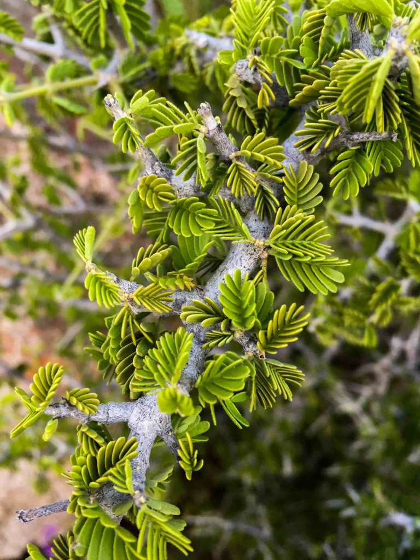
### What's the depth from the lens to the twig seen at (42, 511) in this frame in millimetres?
Around 105 millimeters.

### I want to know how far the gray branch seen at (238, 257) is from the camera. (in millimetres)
Around 119 millimeters.

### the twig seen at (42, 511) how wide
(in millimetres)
Around 2 millimeters.

